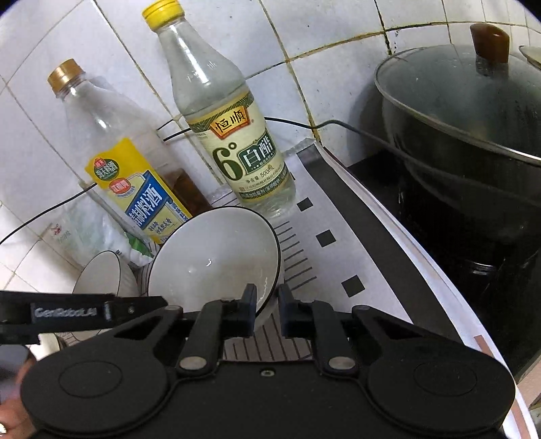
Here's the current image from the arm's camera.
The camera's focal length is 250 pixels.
| pixel (74, 252) depth value | 27.1 centimetres |
| estimated 3D distance, pixel (458, 297) to pixel (420, 300) | 3.3 centimetres |
| pixel (202, 332) distance from lens | 7.2 centimetres |
| greater camera distance (pixel (86, 215), pixel (420, 300)) | pixel (86, 215) |
| pixel (111, 197) vs pixel (458, 297) farther | pixel (111, 197) |
| pixel (329, 284) observed depth | 20.5 centimetres |
